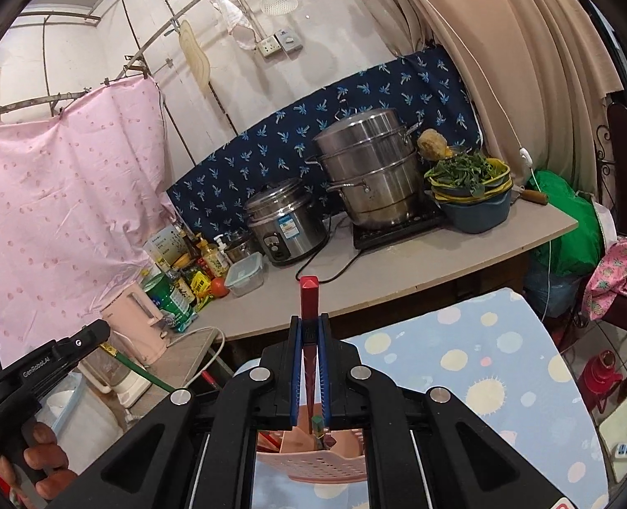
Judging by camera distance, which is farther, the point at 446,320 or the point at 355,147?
the point at 355,147

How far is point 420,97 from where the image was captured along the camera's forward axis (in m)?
0.79

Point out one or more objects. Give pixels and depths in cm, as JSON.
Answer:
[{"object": "red chopstick", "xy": [309, 301], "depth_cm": 10.5}, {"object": "tablecloth", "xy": [495, 355], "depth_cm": 31.3}]

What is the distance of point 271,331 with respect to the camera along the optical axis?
63.9 centimetres

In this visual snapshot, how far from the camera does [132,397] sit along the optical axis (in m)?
0.49

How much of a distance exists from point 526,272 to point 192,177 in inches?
55.41

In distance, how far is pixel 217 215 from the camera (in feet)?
3.96

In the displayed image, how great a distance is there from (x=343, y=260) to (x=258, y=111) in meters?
0.79

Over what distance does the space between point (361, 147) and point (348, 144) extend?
0.115 ft

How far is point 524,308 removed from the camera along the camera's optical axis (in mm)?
349

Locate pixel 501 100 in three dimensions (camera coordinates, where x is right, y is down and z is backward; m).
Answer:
(0.673, -0.554, -0.600)

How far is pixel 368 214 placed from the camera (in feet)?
2.33

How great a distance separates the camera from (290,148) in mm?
982

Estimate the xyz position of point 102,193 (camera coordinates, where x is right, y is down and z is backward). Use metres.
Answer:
(-0.891, -0.265, -0.790)

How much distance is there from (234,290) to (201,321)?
0.580ft

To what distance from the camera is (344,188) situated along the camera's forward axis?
69.5cm

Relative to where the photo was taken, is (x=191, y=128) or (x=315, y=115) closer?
(x=315, y=115)
